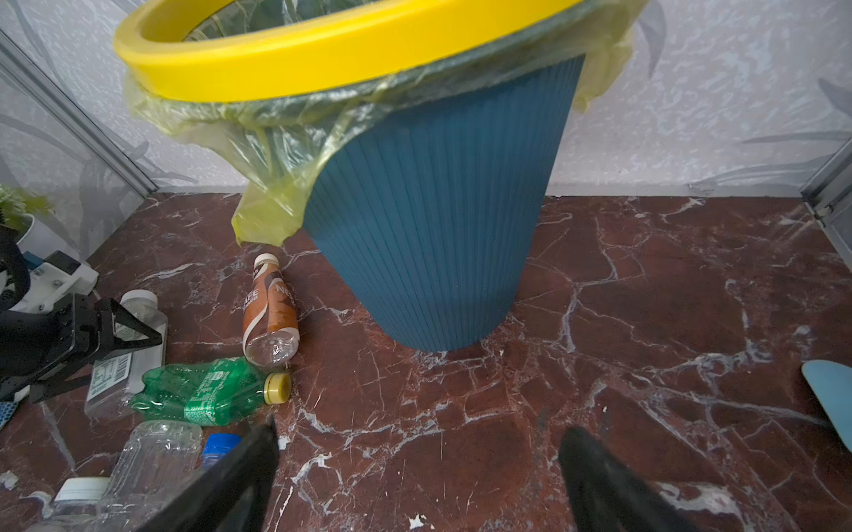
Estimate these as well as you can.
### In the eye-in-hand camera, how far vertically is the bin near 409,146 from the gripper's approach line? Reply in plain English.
7.3 centimeters up in the tool frame.

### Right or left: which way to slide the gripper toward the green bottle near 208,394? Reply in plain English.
Left, as far as I can tell.

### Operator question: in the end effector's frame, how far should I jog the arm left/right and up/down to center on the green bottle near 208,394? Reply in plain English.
It's 21.3 centimeters left and 16.5 centimeters down.

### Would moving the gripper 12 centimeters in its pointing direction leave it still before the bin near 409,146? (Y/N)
N

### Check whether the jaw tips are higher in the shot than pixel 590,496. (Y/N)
Y.

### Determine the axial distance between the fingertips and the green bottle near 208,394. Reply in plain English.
Something like 16.6 centimeters.

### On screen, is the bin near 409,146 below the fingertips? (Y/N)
N.

